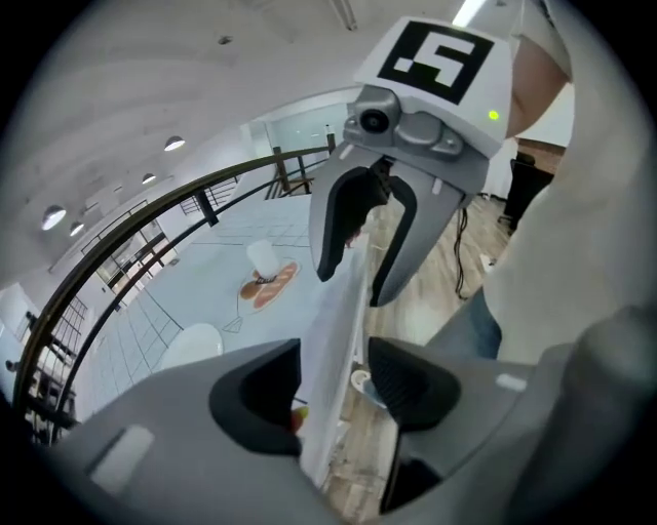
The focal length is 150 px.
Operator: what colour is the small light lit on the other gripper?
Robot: It's a yellowish green.
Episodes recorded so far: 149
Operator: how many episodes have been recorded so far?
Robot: 149 episodes have been recorded so far.
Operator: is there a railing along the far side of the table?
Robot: Yes, a dark curved railing runs along it.
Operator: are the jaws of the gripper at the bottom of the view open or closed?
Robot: They're open, with a clear gap between them.
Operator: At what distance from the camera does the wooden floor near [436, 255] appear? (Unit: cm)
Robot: 129.2 cm
